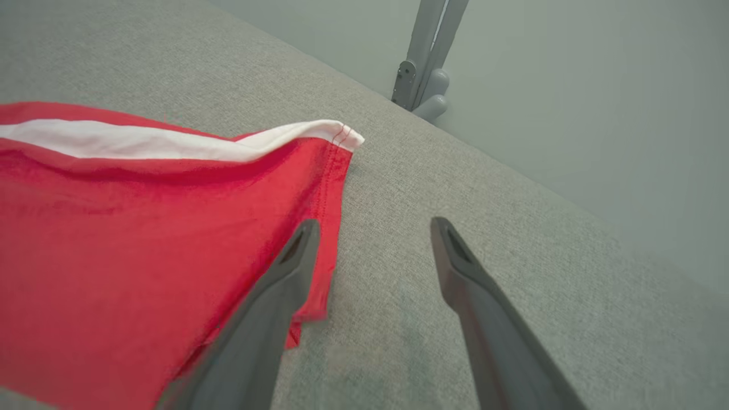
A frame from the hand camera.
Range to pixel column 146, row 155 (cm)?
17 centimetres
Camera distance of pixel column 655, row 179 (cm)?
41 centimetres
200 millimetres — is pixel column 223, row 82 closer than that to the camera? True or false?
False
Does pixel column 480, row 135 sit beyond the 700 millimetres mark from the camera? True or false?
False
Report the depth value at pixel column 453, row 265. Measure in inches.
3 inches
